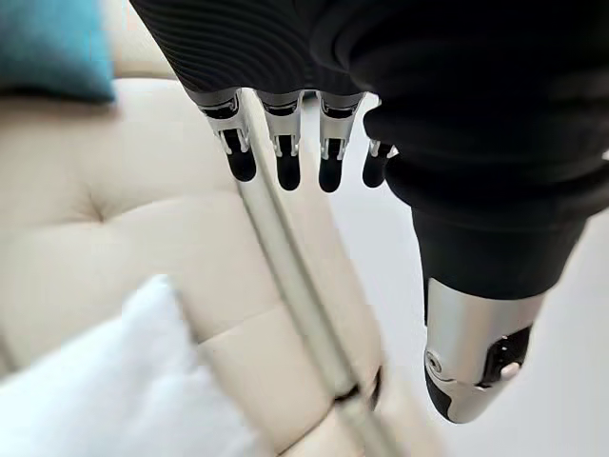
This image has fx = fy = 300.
Can you tell me whether point (x=275, y=39) or point (x=121, y=258) is closer to the camera? -> point (x=275, y=39)
How far back from the lens is point (x=335, y=59) in cm? -> approx. 6.4 cm
For this image, determine the depth of point (x=220, y=312). Give it in cm. -> approx. 41.8 cm
Is point (x=474, y=275) more distant from the camera than 14 cm? Return a boolean. -> false
Camera-to-point (x=453, y=262) range in cm? -> approx. 6.5 cm
How far back from the lens is point (x=474, y=261) in cm? -> approx. 6.2 cm
Distance between point (x=275, y=39) and point (x=220, y=312) please
Give it in cm. -> approx. 39.4 cm
